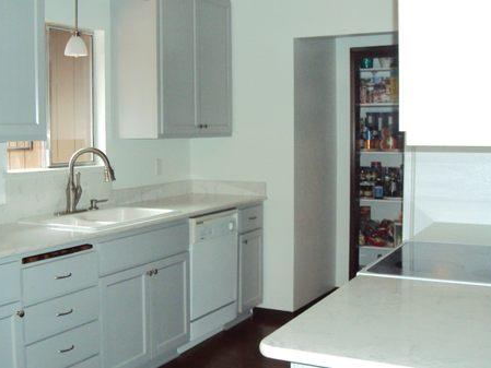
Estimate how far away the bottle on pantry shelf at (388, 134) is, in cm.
587.1
